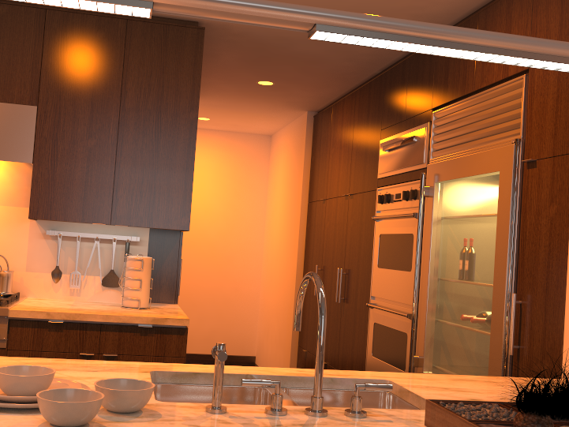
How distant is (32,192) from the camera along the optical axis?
3782 millimetres

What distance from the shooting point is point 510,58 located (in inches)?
70.7

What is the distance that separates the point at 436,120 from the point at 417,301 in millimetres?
1006

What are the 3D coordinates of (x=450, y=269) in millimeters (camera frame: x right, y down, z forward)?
(838, 284, 3581)

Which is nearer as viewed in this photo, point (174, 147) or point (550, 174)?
point (550, 174)

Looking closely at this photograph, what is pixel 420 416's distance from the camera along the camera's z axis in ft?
5.82

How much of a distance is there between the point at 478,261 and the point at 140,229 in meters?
1.99

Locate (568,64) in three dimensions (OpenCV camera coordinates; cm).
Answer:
(72, -38, 180)

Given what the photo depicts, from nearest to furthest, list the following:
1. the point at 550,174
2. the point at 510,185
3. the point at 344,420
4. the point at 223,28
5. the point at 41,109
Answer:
the point at 344,420
the point at 550,174
the point at 510,185
the point at 41,109
the point at 223,28

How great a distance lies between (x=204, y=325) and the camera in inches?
307

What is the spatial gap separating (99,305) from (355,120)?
2.40 m

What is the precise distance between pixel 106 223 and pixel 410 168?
179cm

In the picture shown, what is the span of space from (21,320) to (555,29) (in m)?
2.77

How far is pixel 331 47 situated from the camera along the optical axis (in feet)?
14.5

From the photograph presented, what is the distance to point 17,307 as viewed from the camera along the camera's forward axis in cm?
351

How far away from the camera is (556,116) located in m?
2.80

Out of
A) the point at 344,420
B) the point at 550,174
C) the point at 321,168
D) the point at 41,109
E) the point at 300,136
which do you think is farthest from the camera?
the point at 300,136

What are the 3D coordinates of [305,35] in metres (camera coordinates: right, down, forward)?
(0.13, -1.06, 4.19)

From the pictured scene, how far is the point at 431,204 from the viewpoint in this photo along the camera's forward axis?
3.80 meters

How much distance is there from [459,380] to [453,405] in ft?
2.44

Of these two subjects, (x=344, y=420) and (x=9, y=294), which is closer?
(x=344, y=420)

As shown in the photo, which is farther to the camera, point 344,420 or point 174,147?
point 174,147

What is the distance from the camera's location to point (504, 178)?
310cm
